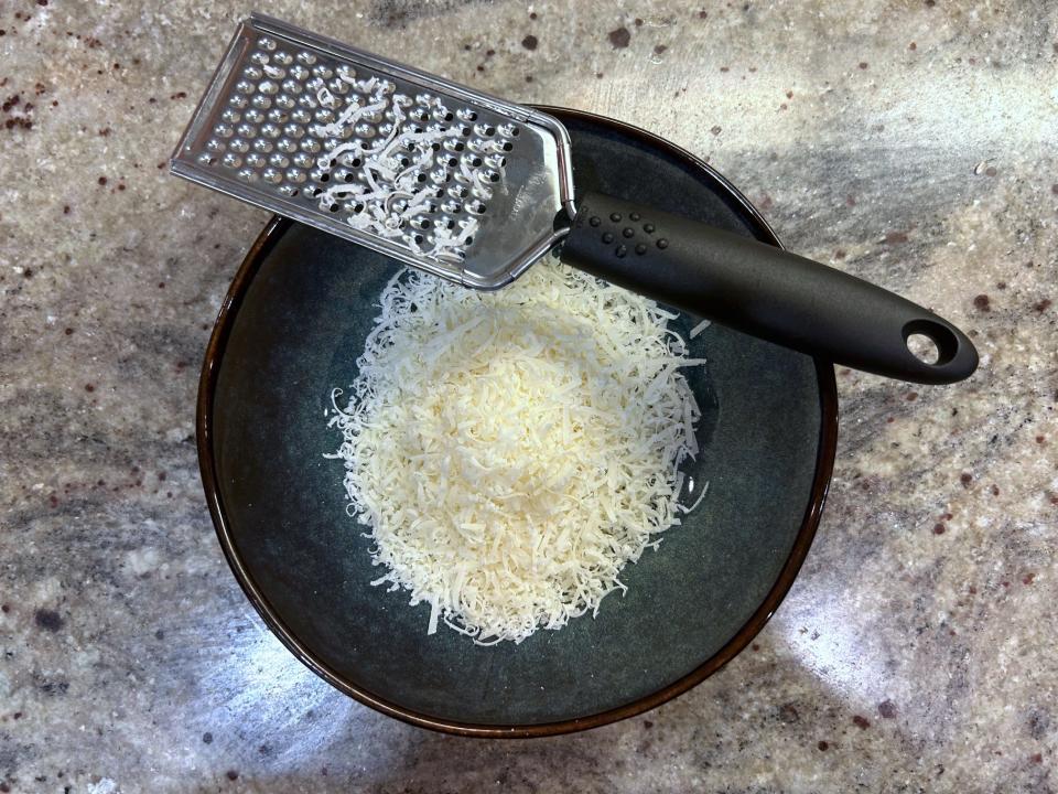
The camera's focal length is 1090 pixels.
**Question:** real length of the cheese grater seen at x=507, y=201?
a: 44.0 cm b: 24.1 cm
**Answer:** b

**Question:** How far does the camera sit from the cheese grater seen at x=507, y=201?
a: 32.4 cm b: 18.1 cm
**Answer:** a

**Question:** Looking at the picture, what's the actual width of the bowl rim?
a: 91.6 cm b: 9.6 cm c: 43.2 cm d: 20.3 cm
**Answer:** d

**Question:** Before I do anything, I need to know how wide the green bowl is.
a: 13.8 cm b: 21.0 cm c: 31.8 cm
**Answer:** b

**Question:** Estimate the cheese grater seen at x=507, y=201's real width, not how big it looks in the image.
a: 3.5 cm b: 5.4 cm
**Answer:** b

